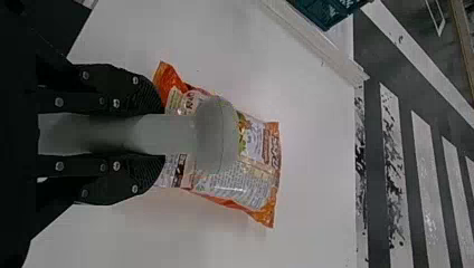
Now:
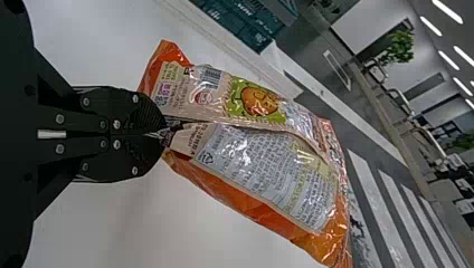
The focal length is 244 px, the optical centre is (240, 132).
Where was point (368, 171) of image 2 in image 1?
[429, 137]
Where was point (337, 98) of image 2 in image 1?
[417, 46]
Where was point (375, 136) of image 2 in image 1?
[452, 96]
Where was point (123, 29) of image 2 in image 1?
[186, 28]
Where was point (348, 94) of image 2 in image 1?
[435, 40]
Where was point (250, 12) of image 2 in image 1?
out of view
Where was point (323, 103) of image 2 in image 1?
[398, 50]
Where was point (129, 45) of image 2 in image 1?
[191, 48]
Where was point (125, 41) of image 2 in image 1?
[188, 44]
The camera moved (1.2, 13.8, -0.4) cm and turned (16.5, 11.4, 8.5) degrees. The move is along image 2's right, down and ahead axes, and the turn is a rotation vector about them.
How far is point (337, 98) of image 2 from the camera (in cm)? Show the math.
Match in image 1: (417, 46)
Lens distortion: small
Corrected for the turn = (417, 46) rotated by (-16.5, -11.4, -8.5) degrees = (336, 107)
Disparity in y = 107 - 98 = 9 px, too small to triangulate
Depth by eye ≈ 440.4 cm
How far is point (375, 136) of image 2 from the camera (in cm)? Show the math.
Match in image 1: (452, 96)
Lens distortion: small
Corrected for the turn = (452, 96) rotated by (-16.5, -11.4, -8.5) degrees = (375, 143)
Disparity in y = 143 - 136 = 7 px, too small to triangulate
Depth by eye ≈ 494.6 cm
